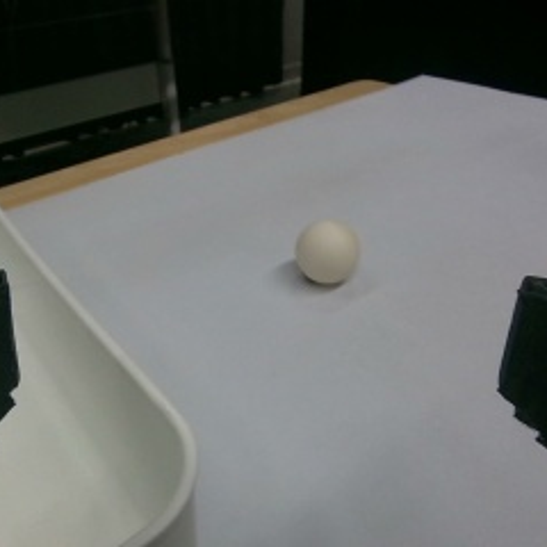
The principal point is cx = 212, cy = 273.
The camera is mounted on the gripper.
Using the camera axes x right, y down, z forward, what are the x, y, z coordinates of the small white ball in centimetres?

(6.9, -1.7, 29.7)

